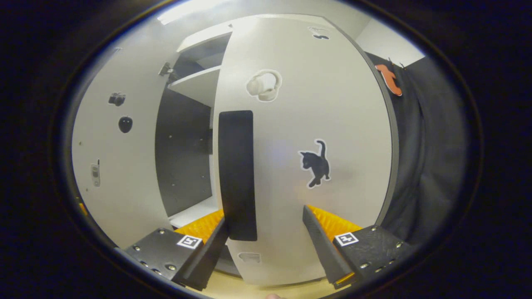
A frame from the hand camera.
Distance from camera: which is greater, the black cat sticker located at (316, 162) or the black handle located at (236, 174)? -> Between the black cat sticker located at (316, 162) and the black handle located at (236, 174), the object deeper in the scene is the black cat sticker.
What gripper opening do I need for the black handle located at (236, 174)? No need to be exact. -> Width-wise, the black handle located at (236, 174) comes in at 3 cm.
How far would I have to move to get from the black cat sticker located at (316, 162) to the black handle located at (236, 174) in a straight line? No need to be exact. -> The distance separating the black cat sticker located at (316, 162) and the black handle located at (236, 174) is roughly 8 cm.
